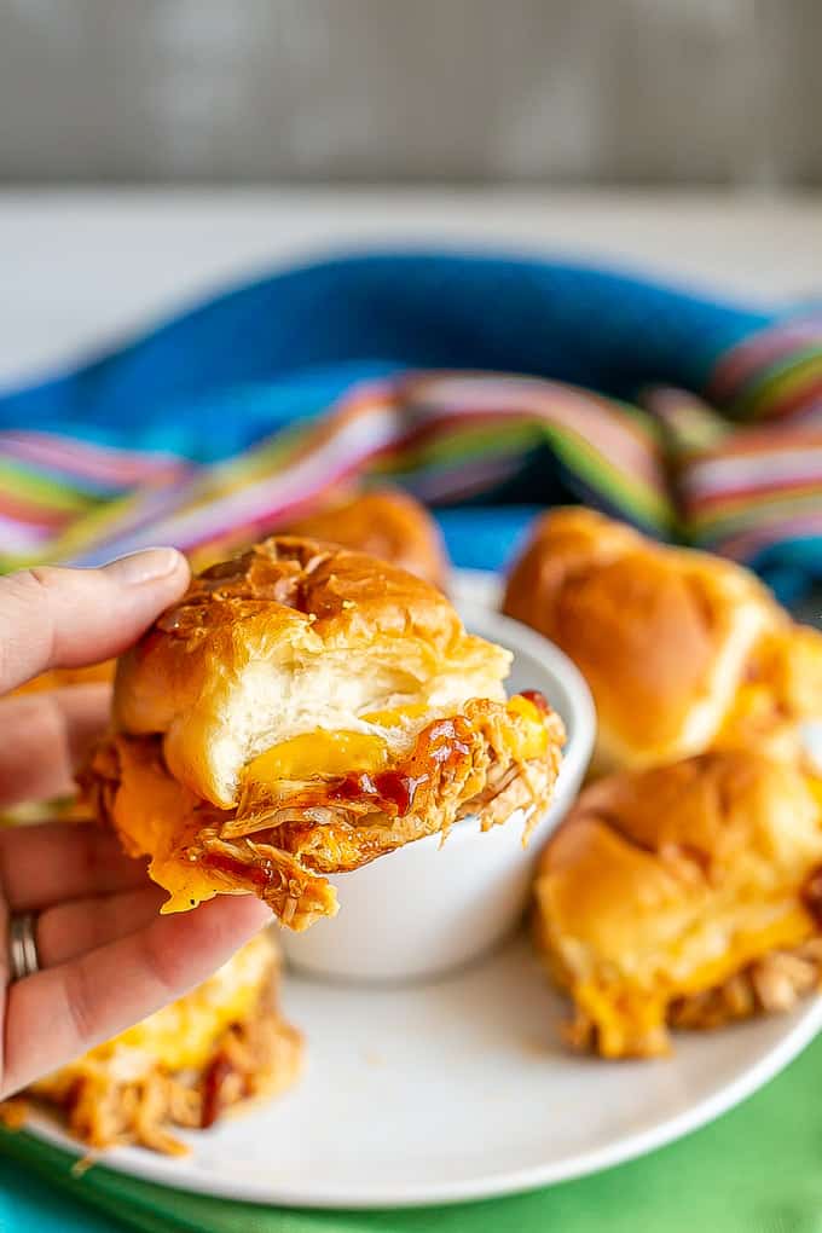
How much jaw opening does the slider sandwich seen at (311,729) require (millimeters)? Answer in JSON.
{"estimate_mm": 69}

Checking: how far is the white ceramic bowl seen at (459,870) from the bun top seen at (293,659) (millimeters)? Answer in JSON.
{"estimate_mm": 91}

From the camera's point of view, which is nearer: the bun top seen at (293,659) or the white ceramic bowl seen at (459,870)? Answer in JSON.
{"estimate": "bun top"}

